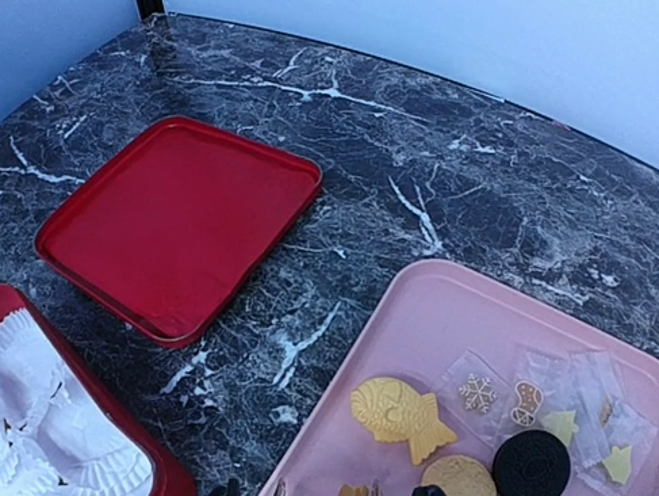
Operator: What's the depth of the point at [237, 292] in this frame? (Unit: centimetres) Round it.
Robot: 31
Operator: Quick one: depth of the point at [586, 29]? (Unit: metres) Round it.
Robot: 0.36
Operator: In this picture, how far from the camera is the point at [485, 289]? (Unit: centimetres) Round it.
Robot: 30
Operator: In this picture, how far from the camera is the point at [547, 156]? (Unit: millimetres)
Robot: 392
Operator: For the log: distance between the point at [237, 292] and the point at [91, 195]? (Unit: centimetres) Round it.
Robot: 17
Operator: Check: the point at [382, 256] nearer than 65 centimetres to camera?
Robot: yep
